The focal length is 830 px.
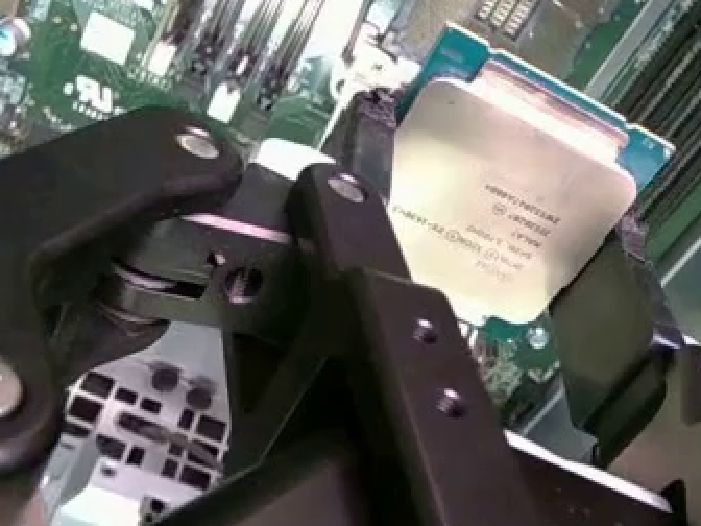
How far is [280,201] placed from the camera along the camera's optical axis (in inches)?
4.58

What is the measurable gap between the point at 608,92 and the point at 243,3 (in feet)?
0.351

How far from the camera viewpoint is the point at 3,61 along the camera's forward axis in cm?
25.2

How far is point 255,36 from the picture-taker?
23.5 centimetres

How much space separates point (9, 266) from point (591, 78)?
19.3 cm

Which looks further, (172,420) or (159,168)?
(172,420)

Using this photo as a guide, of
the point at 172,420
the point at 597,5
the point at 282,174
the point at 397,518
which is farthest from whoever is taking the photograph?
the point at 172,420

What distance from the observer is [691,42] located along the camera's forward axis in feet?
0.727

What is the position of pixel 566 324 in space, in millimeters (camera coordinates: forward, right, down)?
(150, 40, 11)

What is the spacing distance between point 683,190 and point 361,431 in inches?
7.98

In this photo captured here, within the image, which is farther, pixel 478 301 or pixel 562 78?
pixel 562 78

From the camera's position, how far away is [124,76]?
0.251 meters

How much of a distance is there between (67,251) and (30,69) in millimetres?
191

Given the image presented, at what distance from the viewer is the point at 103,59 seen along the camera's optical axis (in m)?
0.248

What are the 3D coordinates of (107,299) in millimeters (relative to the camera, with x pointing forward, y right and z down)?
(103, -29, 4)

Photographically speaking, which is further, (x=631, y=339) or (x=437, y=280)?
(x=437, y=280)

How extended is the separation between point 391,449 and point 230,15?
0.184 metres

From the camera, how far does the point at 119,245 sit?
97mm

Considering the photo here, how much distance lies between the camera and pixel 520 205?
14.3 cm

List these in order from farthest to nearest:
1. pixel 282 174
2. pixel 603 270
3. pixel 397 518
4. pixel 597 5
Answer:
1. pixel 597 5
2. pixel 603 270
3. pixel 282 174
4. pixel 397 518

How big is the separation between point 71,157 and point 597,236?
0.092 m

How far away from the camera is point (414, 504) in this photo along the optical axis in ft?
0.220

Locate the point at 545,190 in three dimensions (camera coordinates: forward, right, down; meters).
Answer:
(0.141, 0.034, -0.013)
